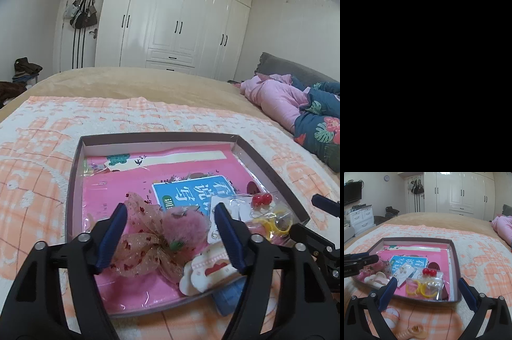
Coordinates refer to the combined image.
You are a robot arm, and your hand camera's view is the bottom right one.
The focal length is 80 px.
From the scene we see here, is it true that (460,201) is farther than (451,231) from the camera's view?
Yes

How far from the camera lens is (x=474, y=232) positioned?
0.506 m

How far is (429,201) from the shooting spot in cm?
210.2

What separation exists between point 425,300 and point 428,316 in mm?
45

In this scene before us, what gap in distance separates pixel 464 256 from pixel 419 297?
202mm

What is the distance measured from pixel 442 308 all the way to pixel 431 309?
23mm

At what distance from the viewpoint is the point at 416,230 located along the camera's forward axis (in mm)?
466

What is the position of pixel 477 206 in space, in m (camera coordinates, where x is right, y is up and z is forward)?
(1.550, 1.567, 1.752)

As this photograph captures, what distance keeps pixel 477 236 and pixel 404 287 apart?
0.479 m

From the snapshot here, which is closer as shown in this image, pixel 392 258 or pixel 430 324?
pixel 430 324

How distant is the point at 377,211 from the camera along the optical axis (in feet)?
5.148

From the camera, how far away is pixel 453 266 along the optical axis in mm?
210

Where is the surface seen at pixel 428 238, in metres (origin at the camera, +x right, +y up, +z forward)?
(0.003, 0.066, 0.297)

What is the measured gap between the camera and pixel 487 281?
0.542ft

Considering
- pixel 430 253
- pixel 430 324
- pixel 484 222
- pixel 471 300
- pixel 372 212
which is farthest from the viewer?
pixel 372 212

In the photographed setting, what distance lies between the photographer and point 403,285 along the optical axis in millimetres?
175

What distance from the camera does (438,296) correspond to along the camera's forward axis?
0.437ft

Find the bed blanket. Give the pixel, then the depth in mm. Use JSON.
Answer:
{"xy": [486, 269], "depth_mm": 204}
